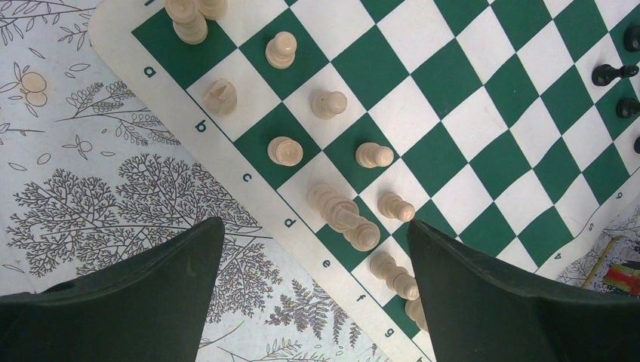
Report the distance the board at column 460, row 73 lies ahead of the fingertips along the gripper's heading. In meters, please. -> 0.111 m.
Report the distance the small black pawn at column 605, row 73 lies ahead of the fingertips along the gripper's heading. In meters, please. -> 0.132 m.
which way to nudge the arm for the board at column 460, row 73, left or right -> Right.
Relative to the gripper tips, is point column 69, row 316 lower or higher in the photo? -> Lower.
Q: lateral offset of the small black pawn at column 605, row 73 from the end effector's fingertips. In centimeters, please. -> 20.9 cm right.
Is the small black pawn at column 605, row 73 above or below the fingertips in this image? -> Above.
